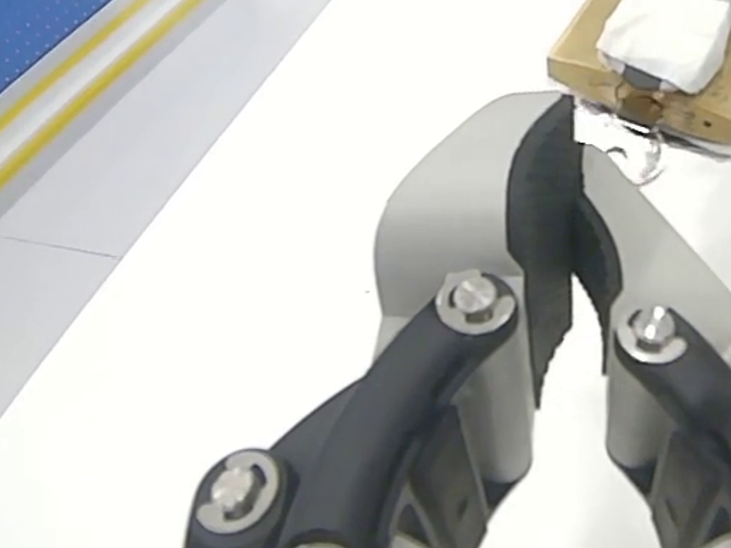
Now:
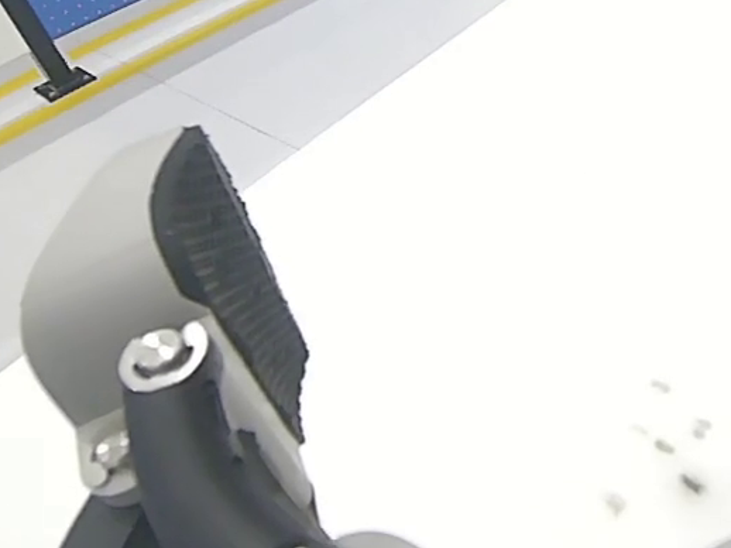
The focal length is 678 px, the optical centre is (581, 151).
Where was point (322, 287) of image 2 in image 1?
[90, 532]
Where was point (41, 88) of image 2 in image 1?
out of view
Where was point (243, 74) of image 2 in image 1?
[73, 194]
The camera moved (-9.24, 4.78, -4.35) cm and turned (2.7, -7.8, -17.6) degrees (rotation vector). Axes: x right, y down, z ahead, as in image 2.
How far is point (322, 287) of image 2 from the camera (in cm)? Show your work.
Same point in image 1: (90, 532)
Lens distortion: too large to triangulate
Depth ≈ 37.5 cm
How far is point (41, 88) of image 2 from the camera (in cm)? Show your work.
Same point in image 1: out of view, so can't triangulate
Depth ≈ 184.5 cm
